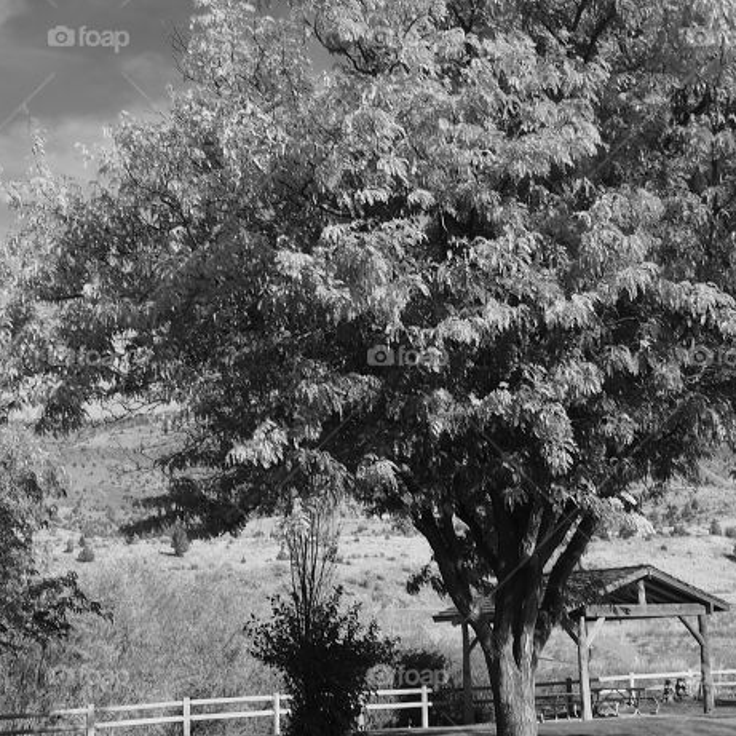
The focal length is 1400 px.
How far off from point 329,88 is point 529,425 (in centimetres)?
430

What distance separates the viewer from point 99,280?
1686 centimetres

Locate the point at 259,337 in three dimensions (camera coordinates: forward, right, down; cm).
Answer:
(1583, -123, -35)

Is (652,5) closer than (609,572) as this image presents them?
Yes

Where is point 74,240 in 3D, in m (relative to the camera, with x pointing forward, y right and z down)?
(17.50, -3.67, -1.60)

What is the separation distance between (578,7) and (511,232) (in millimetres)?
3889

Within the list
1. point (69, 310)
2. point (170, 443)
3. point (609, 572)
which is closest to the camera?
point (69, 310)

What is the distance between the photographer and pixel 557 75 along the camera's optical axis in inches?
589

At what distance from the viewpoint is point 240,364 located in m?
15.8

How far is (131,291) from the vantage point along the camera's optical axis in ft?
54.4

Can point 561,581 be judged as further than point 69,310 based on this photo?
Yes

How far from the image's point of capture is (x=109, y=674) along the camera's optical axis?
128 ft

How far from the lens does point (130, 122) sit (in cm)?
1714

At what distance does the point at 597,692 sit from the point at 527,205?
26.1m

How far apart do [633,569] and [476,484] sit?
19.5m

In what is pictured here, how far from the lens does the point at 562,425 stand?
14668 mm

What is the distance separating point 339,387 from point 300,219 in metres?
1.97

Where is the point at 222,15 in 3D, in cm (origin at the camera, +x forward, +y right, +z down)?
(1637, -171, -415)

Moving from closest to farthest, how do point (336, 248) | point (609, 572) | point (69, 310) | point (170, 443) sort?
point (336, 248), point (69, 310), point (170, 443), point (609, 572)

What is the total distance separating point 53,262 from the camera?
17697 millimetres

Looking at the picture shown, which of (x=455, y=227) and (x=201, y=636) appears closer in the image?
(x=455, y=227)

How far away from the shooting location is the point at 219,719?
111 ft

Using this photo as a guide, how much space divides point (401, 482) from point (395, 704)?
18909mm
